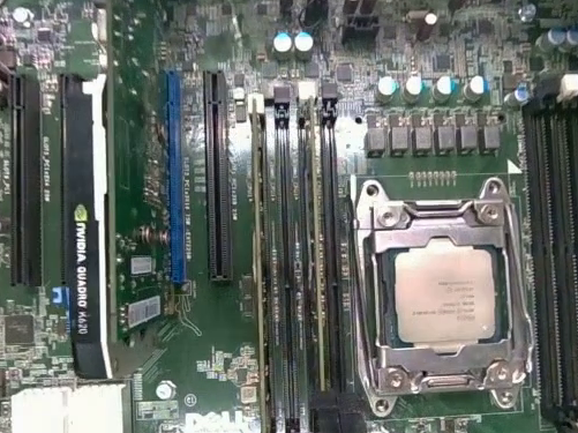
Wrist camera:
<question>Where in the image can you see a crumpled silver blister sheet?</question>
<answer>crumpled silver blister sheet not visible</answer>
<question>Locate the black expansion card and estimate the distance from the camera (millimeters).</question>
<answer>84,232, 131 millimeters</answer>
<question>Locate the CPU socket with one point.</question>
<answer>444,293</answer>
